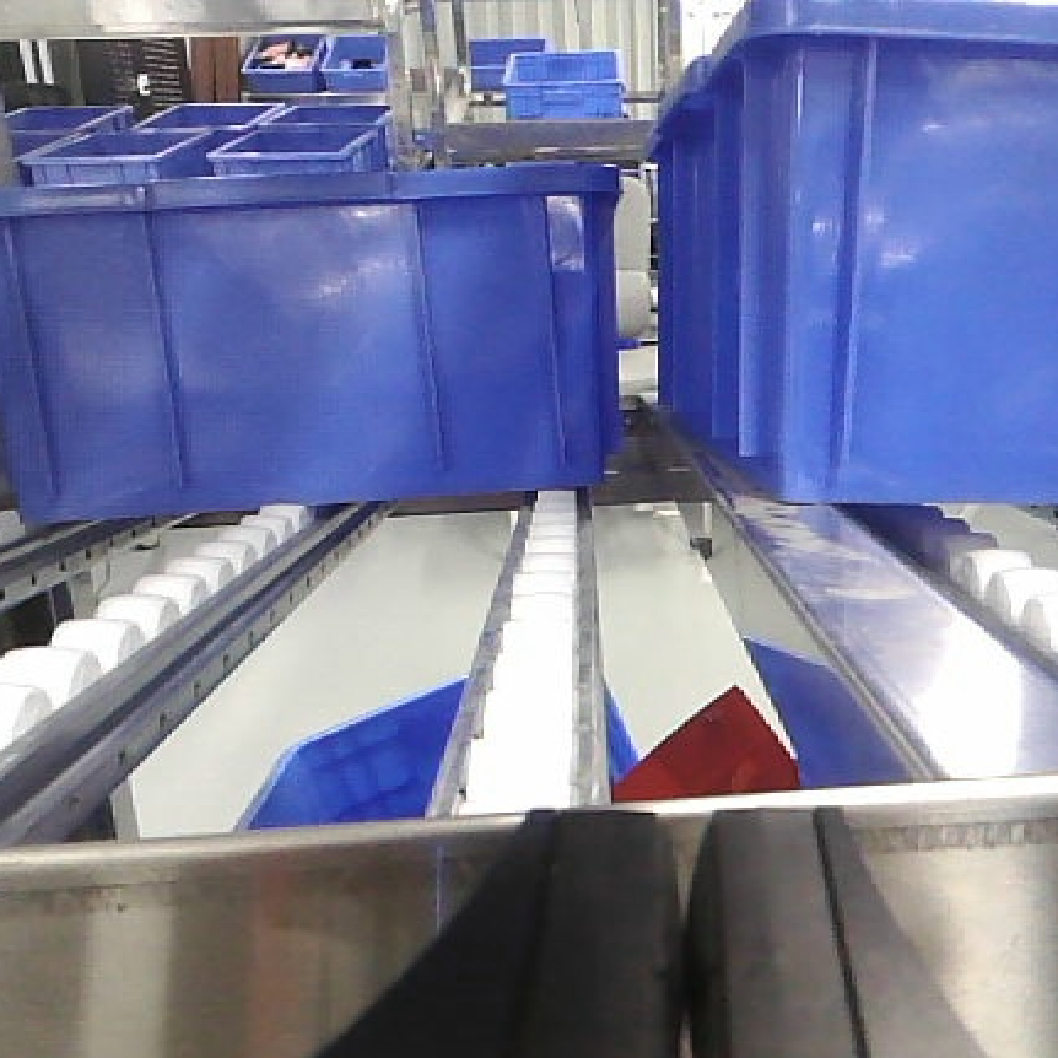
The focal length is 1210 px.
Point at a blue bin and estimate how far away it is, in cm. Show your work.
Location: (209, 344)
Endpoints: (270, 177), (285, 498)
Size in pixels = √((285 - 270)² + (498 - 177)²) = 321 px
Actual size ≈ 15.2 cm
Depth = focal length × actual size / size in pixels = 1210 × 15.2 / 321 = 57.3 cm
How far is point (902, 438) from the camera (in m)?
0.43
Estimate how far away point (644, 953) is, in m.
0.08
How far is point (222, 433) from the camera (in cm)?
58.5
